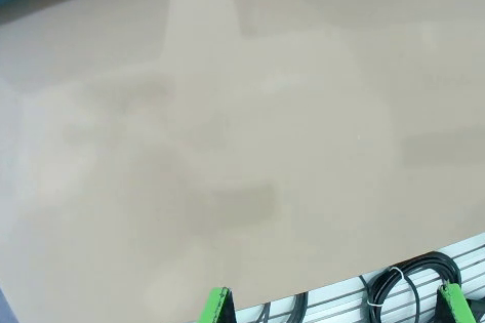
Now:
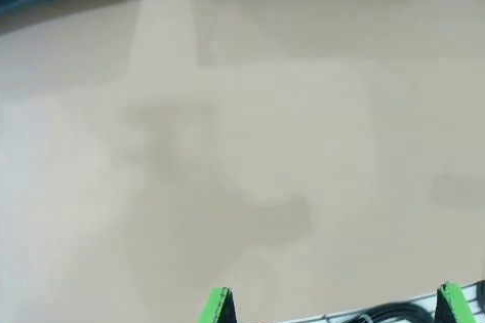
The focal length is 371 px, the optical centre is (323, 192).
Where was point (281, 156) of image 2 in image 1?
[332, 122]
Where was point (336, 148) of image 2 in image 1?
[381, 111]
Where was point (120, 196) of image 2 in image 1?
[170, 179]
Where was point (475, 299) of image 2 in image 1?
out of view
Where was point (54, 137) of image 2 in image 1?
[89, 127]
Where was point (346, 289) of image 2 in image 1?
[395, 243]
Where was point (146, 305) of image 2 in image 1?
[204, 286]
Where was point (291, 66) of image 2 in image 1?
[335, 34]
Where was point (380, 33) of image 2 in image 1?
[413, 0]
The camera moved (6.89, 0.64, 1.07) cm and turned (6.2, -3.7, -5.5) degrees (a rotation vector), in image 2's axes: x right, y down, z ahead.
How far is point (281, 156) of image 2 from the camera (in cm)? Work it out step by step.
Same point in image 1: (332, 122)
Lens distortion: small
Corrected for the turn = (332, 122) rotated by (-6.2, 3.7, 5.5) degrees = (360, 165)
Disparity in x = 360 - 281 = 79 px
Pixels from centre = 360 - 323 = 37 px
Depth = (focal length × move right - pixels from centre × move ahead) / disparity = (371 × 6.89 - 37 × 1.07) / 79 = (2556.19 - 39.59) / 79 = 2516.6 / 79 = 31.9 cm
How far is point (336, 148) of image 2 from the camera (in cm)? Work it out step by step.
Same point in image 1: (381, 111)
Lens distortion: small
Corrected for the turn = (381, 111) rotated by (-6.2, 3.7, 5.5) degrees = (410, 158)
Disparity in x = 410 - 336 = 74 px
Pixels from centre = 410 - 323 = 87 px
Depth = (focal length × move right - pixels from centre × move ahead) / disparity = (371 × 6.89 - 87 × 1.07) / 74 = (2556.19 - 93.09) / 74 = 2463.1 / 74 = 33.3 cm
